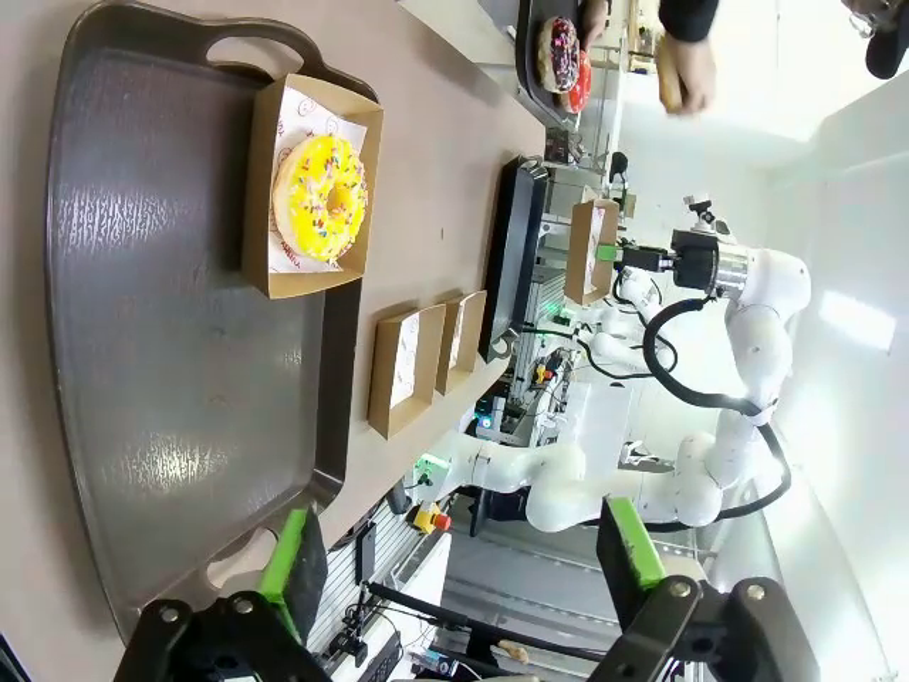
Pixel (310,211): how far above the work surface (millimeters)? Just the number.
41

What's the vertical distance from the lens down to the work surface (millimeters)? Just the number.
251

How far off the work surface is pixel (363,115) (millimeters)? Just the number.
23

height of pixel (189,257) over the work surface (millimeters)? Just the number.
0

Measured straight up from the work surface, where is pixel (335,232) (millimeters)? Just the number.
42

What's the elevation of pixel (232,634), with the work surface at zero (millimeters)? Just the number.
202

